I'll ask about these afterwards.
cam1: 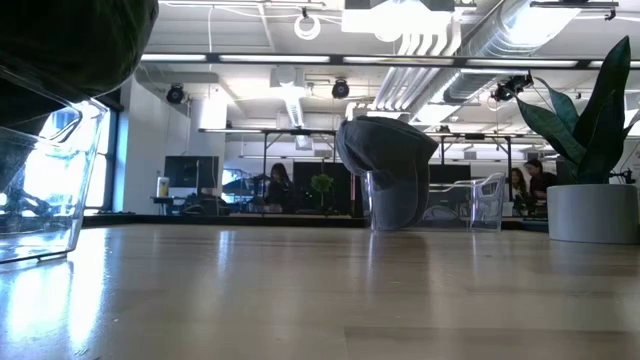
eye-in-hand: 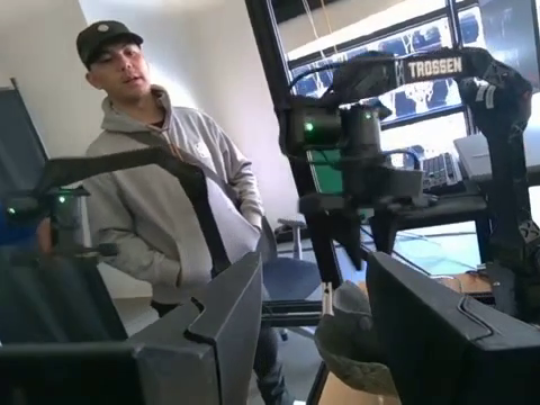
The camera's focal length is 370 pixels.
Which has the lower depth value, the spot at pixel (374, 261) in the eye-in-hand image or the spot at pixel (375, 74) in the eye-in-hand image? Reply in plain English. Of the spot at pixel (374, 261) in the eye-in-hand image and the spot at pixel (375, 74) in the eye-in-hand image, the camera is closer to the spot at pixel (374, 261) in the eye-in-hand image.
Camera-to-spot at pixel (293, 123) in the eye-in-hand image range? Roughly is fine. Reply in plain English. The camera sees the spot at pixel (293, 123) in the eye-in-hand image at a depth of 446 millimetres.
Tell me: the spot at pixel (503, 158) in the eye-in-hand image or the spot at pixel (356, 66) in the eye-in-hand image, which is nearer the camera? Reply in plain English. Between the spot at pixel (503, 158) in the eye-in-hand image and the spot at pixel (356, 66) in the eye-in-hand image, the one more in the foreground is the spot at pixel (356, 66) in the eye-in-hand image.
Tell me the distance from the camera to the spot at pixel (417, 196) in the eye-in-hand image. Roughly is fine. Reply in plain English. The spot at pixel (417, 196) in the eye-in-hand image sits 455 millimetres from the camera.
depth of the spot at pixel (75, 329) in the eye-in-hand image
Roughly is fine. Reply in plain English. The spot at pixel (75, 329) in the eye-in-hand image lies at roughly 2127 millimetres from the camera.
